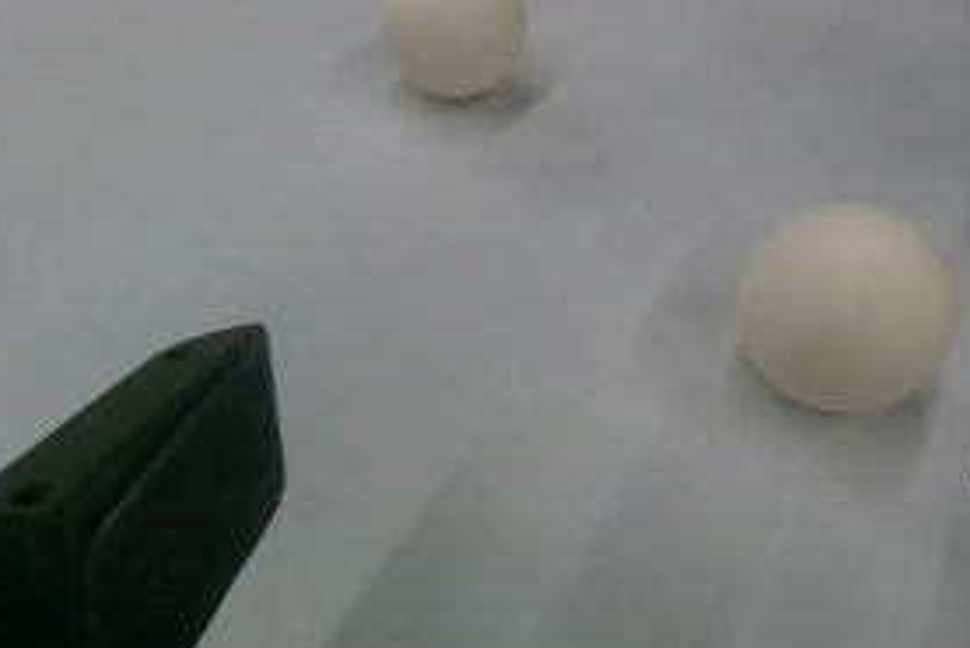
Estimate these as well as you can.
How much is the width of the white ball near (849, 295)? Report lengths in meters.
0.038 metres
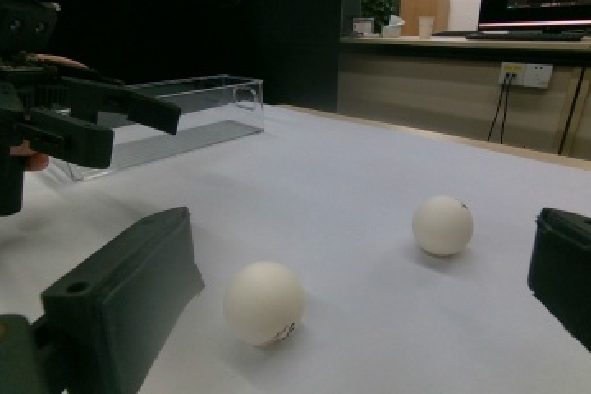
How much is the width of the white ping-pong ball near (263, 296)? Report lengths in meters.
0.036 metres
